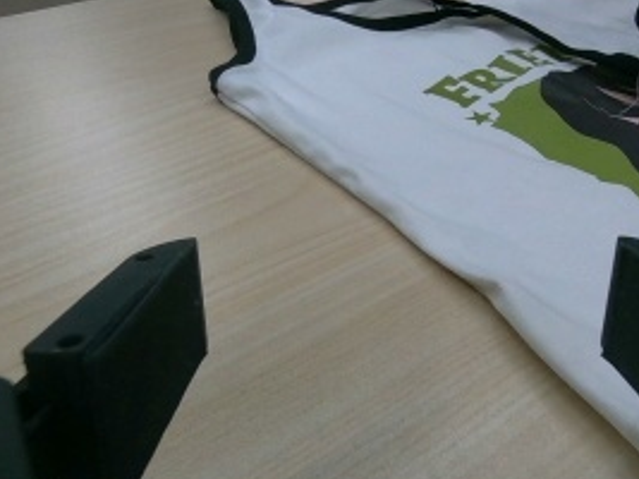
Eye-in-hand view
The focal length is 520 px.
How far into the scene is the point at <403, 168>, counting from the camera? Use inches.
8.4in
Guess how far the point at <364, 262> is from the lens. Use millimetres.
179mm
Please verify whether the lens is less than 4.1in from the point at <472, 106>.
no
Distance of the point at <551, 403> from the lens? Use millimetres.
133mm
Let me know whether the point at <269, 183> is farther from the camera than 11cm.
yes
